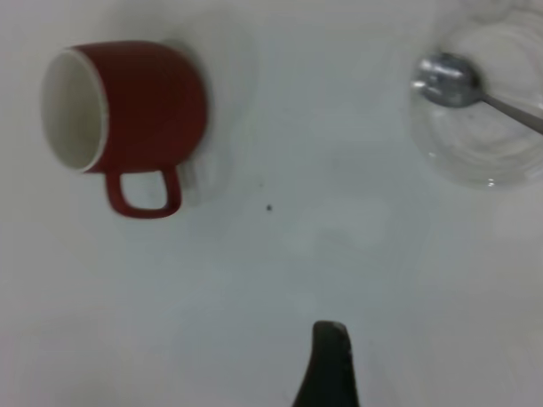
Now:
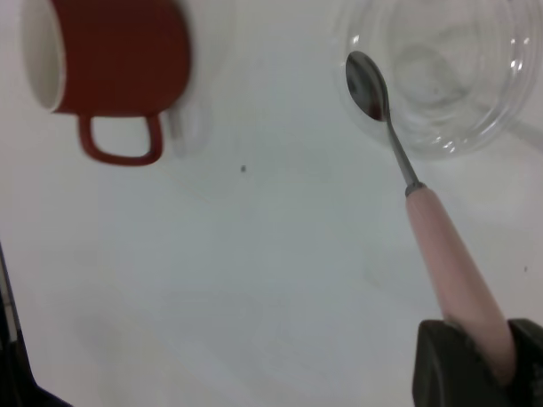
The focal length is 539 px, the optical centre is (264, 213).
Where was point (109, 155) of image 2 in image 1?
[136, 210]
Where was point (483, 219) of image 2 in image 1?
[523, 221]
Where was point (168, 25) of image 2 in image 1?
[187, 83]
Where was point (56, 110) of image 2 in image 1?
[87, 170]
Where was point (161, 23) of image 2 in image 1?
[181, 82]
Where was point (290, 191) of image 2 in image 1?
[324, 222]
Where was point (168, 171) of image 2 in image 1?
[179, 220]
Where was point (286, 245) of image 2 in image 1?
[323, 272]
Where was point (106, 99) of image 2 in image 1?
[137, 155]
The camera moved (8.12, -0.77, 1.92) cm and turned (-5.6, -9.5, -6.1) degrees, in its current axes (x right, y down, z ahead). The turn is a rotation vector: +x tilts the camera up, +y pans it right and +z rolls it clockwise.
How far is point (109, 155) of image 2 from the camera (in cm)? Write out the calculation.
Match in image 1: (136, 210)
Lens distortion: small
Corrected for the turn = (136, 210) rotated by (5.6, 9.5, 6.1) degrees = (231, 149)
Shift in x = 231 - 109 = 122 px
Pixels from centre = 231 - 264 = -33 px
Depth = (focal length * move right - pixels from centre * move ahead) / shift = (539 * 8.12 - (-33) * 1.92) / 122 = (4376.68 - (-63.36)) / 122 = 4440.04 / 122 = 36.4 cm
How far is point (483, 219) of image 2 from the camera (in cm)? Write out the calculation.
Match in image 1: (523, 221)
Lens distortion: small
Corrected for the turn = (523, 221) rotated by (5.6, 9.5, 6.1) degrees = (644, 202)
Shift in x = 644 - 483 = 161 px
Pixels from centre = 644 - 264 = 380 px
Depth = (focal length * move right - pixels from centre * move ahead) / shift = (539 * 8.12 - 380 * 1.92) / 161 = (4376.68 - 729.6) / 161 = 3647.08 / 161 = 22.7 cm
